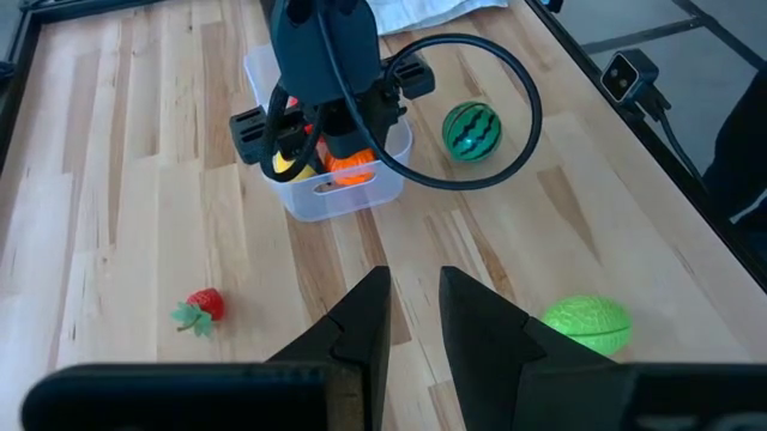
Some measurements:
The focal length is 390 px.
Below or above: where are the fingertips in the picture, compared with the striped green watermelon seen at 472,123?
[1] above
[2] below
[2]
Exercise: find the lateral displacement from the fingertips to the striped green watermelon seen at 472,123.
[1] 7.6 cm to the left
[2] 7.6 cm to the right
[2]
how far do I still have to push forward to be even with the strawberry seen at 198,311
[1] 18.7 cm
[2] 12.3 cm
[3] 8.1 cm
[1]
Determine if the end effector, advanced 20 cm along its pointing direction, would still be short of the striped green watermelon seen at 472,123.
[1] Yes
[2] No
[1]
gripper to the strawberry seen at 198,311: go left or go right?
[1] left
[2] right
[1]
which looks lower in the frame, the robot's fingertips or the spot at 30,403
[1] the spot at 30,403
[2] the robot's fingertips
[1]
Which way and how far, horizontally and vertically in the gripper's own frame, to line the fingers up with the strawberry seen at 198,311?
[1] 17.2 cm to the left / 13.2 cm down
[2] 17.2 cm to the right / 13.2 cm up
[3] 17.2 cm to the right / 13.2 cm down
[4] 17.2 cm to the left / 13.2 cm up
[1]
